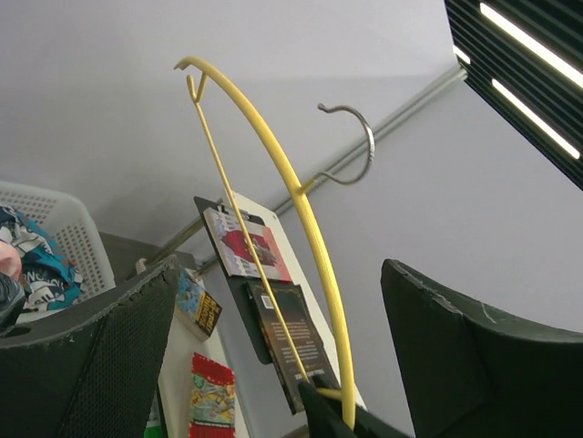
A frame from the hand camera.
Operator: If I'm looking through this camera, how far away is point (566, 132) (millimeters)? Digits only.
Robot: 2900
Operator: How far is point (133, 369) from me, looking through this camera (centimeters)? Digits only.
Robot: 9.9
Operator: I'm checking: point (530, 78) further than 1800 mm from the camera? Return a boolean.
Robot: true
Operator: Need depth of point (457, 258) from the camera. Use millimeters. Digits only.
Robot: 823
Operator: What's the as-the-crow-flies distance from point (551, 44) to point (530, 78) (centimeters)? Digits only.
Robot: 42.7
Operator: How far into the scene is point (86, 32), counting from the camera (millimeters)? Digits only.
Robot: 535
